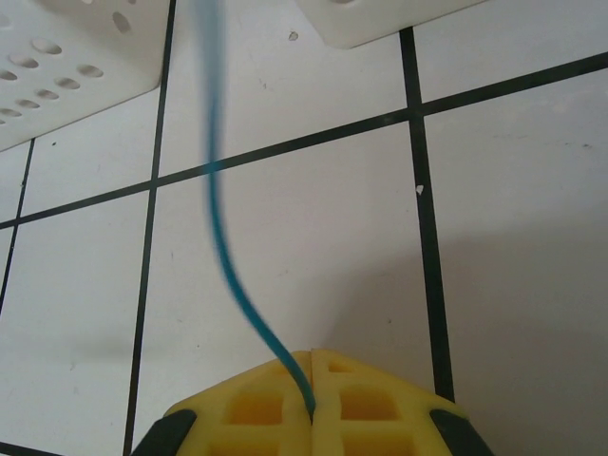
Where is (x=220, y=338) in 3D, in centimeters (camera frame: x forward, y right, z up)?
(11.3, -2.5, -3.2)

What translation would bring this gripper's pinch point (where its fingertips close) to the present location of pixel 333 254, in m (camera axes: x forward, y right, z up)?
(0.009, 0.006, 0.028)

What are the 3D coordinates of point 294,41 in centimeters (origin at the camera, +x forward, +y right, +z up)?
(12.7, -0.3, 6.5)

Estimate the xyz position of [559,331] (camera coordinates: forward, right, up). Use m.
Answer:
(0.075, 0.051, -0.020)

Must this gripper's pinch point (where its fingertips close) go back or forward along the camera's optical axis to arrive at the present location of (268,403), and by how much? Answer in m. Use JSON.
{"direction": "back", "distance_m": 0.022}

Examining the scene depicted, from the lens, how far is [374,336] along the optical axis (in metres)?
0.092

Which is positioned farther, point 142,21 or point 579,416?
point 142,21

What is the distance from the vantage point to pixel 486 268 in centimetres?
8.3

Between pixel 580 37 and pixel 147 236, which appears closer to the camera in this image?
pixel 580 37

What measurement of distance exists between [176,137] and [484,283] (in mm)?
119

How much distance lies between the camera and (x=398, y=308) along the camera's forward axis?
3.57 inches

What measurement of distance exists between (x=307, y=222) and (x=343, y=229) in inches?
0.46

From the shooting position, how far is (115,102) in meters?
0.165

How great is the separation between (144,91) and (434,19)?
0.387ft

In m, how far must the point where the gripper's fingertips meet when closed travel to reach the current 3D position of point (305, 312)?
0.016

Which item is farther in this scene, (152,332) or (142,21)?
(142,21)

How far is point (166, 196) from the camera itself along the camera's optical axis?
0.458 feet

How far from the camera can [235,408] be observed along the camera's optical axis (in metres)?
0.070

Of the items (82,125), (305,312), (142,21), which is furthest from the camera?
(82,125)

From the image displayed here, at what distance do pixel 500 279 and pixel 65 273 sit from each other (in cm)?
16.5

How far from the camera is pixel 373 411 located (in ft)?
0.237

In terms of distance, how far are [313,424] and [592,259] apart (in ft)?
0.209

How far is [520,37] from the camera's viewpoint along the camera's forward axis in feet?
0.301

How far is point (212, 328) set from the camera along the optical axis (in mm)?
116

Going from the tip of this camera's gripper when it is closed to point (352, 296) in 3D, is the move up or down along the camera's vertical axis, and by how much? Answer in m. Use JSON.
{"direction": "up", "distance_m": 0.018}

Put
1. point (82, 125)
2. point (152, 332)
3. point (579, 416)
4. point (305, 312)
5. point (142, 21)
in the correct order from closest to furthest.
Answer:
point (579, 416)
point (305, 312)
point (152, 332)
point (142, 21)
point (82, 125)

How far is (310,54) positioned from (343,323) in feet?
0.282
